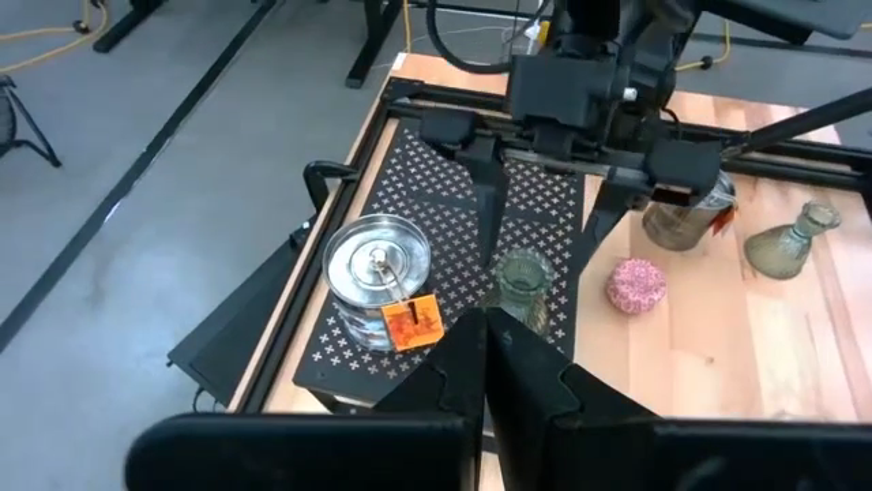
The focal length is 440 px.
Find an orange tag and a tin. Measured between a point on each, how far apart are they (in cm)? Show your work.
Orange tag: pixel (413, 318), depth: about 29.6 cm
Tin: pixel (376, 254), depth: about 31.0 cm
Offset across the image: about 5.0 cm
Depth offset = 31.0 - 29.6 = 1.4 cm
Total distance = sqrt(offset across the image^2 + depth offset^2) = sqrt(5.0^2 + 1.4^2) = 5.2 cm
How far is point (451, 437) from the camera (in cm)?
3.5
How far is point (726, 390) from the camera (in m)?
0.48
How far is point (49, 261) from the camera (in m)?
1.52
